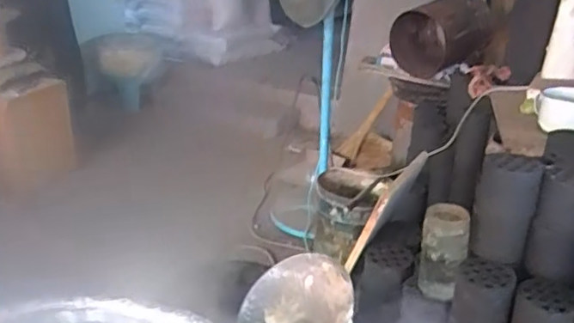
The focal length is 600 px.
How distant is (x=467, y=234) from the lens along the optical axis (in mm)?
1052

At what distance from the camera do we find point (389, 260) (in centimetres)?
121.5

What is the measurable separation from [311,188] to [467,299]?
5.068 feet

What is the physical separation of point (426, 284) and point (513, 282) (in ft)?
0.51

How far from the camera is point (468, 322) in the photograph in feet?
3.52

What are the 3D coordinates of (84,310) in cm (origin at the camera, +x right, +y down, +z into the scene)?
(-33.1, 24.4, 97.4)

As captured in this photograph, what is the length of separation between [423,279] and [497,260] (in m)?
0.14

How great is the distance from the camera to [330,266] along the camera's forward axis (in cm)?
44.7

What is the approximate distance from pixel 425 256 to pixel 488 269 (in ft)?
0.37

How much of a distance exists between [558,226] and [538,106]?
0.51 m

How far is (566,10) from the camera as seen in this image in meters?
1.48

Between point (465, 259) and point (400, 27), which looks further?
point (400, 27)

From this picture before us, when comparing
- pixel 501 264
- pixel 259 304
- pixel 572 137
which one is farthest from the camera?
pixel 572 137

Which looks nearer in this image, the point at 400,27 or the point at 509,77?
the point at 509,77

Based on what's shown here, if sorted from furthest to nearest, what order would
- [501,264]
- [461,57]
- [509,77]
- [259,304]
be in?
[461,57] > [509,77] > [501,264] > [259,304]

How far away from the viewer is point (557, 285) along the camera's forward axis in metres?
0.98

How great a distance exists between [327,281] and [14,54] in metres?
2.63

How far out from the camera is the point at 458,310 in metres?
1.08

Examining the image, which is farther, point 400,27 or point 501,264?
point 400,27

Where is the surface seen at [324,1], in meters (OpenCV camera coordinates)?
(0.130, -0.559, 2.079)

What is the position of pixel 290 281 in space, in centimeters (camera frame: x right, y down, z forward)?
(0.2, 9.2, 46.0)

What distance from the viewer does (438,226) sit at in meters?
1.06

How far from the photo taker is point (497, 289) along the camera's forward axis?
1.03 m
